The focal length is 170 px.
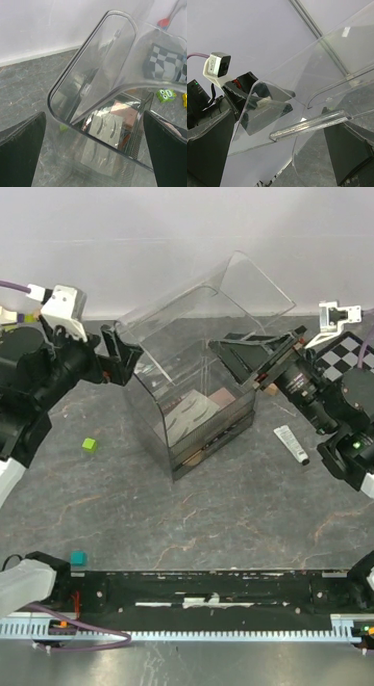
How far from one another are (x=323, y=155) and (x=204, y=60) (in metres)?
0.615

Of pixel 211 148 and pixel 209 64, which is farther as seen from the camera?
pixel 209 64

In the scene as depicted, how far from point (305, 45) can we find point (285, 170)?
603 mm

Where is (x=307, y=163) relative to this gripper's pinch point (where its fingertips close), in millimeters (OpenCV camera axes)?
(117, 273, 551)

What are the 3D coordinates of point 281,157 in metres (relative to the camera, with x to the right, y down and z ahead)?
(0.003, 0.330, 0.864)

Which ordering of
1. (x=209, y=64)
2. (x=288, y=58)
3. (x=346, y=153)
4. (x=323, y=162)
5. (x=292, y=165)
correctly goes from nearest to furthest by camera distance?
(x=346, y=153) < (x=209, y=64) < (x=323, y=162) < (x=292, y=165) < (x=288, y=58)

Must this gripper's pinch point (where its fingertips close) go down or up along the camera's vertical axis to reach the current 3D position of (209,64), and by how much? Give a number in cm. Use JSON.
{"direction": "up", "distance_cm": 7.1}

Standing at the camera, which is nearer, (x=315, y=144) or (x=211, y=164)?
(x=211, y=164)

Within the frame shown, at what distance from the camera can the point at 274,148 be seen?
84.6 centimetres

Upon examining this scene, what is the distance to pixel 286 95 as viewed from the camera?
1.267ft

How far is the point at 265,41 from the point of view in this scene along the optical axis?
0.767 meters

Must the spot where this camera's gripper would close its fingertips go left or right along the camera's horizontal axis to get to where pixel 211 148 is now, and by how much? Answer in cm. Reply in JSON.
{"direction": "left", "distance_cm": 3.8}

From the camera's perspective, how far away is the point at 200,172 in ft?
0.282

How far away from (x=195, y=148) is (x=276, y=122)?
0.720 feet

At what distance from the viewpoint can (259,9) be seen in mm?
745

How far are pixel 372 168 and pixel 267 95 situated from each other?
1.024 ft

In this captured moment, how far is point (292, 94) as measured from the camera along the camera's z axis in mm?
394

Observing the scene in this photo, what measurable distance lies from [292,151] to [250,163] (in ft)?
0.728

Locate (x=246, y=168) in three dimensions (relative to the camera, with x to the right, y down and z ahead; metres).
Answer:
(-0.162, 0.362, 0.803)

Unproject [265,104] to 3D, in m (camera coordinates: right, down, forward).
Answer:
(-0.026, 0.019, 0.289)

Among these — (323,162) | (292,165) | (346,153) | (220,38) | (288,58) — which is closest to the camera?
(346,153)

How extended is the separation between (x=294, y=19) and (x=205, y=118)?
660 millimetres

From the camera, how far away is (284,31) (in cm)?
79.5

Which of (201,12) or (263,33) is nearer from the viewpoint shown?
(201,12)

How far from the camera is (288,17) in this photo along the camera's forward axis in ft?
2.609

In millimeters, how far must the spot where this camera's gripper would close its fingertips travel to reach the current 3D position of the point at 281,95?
230

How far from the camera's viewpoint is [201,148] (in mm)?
86
